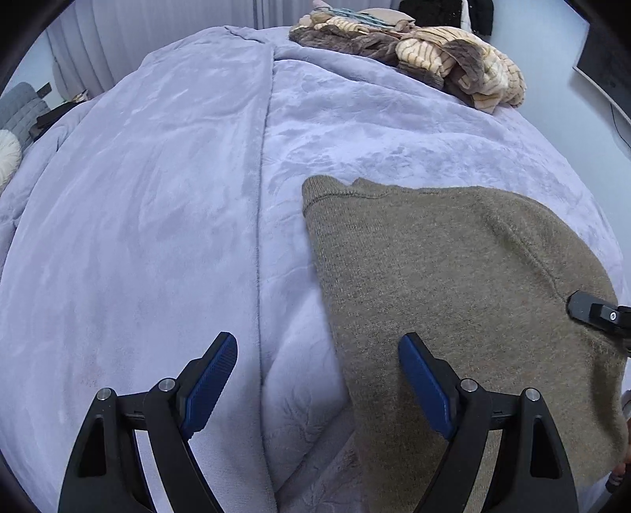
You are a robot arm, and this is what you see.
**how far is it the point at column 340, row 258 to the point at column 232, row 243
Answer in mm. Spell it out.**
Ninety-two millimetres

**the depth at the point at column 232, row 243 (mm)? Spell it out.**
One hundred ninety-four millimetres

**Next, the distance between the point at column 343, row 134 and the point at column 409, row 462. Answer in mm. Spell it out.**
Three hundred twenty-four millimetres

**How much distance separates the camera from the point at column 403, row 406 (mm)? Spell it out.**
One hundred fifteen millimetres

